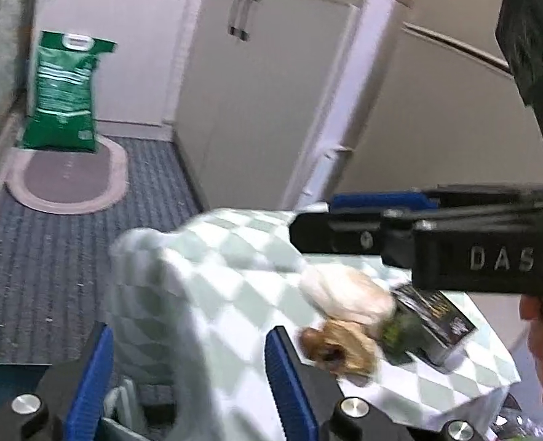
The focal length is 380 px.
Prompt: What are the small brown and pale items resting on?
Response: They are resting on the cloth-covered table.

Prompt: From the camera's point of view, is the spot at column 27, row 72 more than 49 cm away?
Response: Yes

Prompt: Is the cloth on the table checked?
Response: Yes, the cloth has a checked pattern.

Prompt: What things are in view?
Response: Gripper, checked cloth, small items on the table, green bag, rounded mat, dark floor, grey cabinet doors

